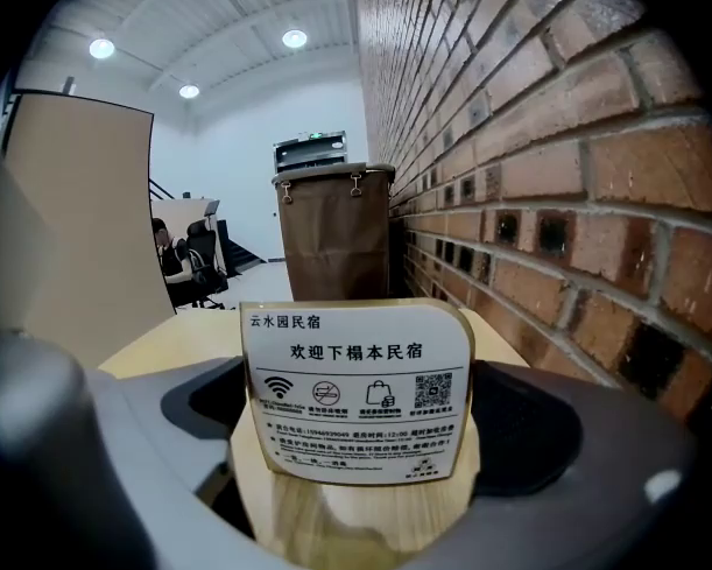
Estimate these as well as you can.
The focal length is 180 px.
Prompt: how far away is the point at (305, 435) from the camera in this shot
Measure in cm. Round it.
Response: 7 centimeters

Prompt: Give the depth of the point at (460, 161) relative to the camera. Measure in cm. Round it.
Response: 25 centimeters

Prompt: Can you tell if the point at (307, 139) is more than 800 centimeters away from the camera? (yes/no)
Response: no

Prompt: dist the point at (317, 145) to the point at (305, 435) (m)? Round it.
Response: 5.01 meters

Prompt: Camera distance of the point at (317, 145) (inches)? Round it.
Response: 139 inches

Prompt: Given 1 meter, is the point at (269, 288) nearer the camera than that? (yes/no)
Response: no

